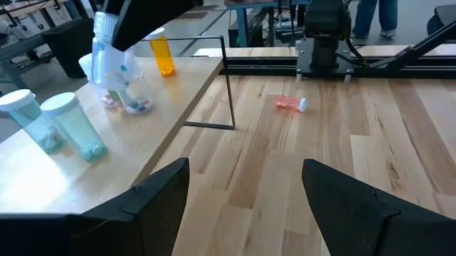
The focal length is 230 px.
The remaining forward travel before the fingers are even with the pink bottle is 0.36 m.
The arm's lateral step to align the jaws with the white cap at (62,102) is 0.15 m to the left.
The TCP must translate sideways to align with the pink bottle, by 0.12 m to the right.
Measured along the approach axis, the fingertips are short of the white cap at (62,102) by 0.09 m.
